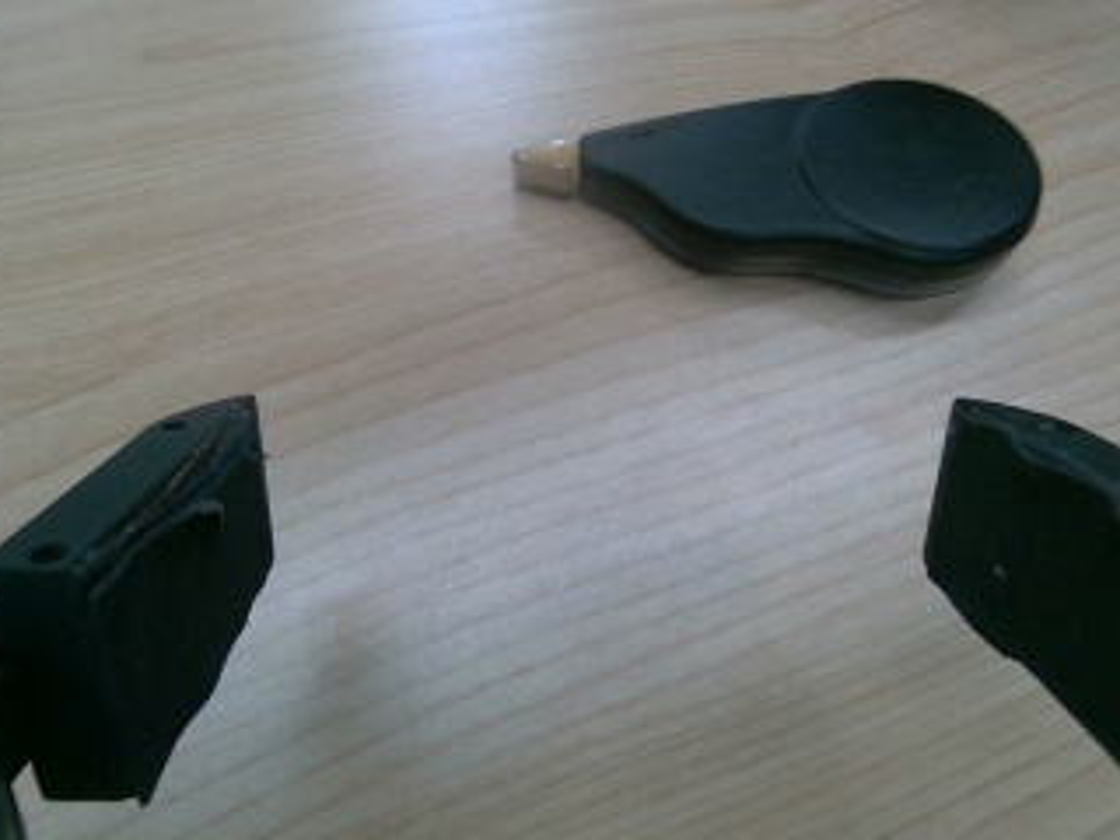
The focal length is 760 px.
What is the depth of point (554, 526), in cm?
13.0
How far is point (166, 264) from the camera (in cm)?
15.6
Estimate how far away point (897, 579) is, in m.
0.127
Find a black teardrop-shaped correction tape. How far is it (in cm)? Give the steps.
Location: (862, 183)
Edges: (533, 189), (1041, 189)
Apparent size = 1041 - 533 = 508 px
Real size: about 9.9 cm
Depth = focal length * real size / apparent size = 760 * 9.9 / 508 = 14.8 cm
